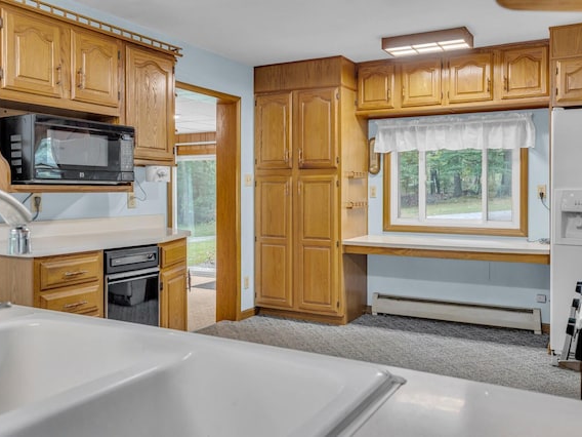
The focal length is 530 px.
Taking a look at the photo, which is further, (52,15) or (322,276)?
(322,276)

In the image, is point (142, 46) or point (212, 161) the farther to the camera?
point (212, 161)

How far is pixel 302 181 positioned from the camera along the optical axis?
15.9 feet

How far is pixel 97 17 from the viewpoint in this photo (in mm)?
3536

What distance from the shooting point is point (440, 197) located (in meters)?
5.00

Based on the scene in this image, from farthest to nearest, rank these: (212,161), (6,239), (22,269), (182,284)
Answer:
(212,161)
(182,284)
(6,239)
(22,269)

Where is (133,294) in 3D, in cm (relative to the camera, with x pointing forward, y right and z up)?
(319, -94, -45)

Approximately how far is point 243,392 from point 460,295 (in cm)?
422

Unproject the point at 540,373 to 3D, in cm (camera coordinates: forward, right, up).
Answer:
(347, 163, -101)

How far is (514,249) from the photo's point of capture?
403cm

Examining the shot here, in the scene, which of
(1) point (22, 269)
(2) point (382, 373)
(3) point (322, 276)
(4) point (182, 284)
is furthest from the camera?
(3) point (322, 276)

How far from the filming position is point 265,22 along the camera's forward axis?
3728mm

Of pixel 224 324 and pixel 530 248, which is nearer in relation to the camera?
pixel 530 248

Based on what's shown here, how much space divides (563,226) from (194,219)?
18.9 feet

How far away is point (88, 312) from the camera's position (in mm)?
2925

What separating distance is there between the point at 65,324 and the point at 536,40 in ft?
13.5

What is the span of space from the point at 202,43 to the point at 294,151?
1235 millimetres

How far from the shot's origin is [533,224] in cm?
453

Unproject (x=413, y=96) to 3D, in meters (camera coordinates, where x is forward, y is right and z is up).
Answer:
(4.61, 1.06, 1.05)

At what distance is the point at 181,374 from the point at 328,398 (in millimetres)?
299

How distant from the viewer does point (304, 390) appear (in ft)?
3.04

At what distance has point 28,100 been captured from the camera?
2.88 m

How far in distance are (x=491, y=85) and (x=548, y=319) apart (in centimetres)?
200
